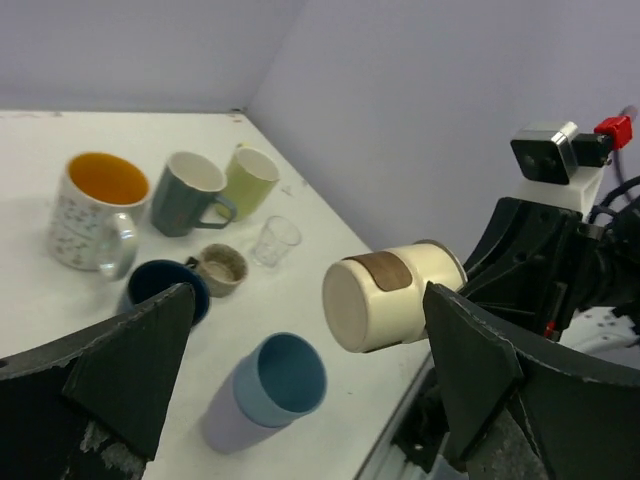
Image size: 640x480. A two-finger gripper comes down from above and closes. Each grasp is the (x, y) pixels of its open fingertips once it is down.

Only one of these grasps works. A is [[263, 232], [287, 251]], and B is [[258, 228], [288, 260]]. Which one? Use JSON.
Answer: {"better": "B", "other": "too_narrow"}

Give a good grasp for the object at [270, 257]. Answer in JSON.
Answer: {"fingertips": [[255, 226], [296, 256]]}

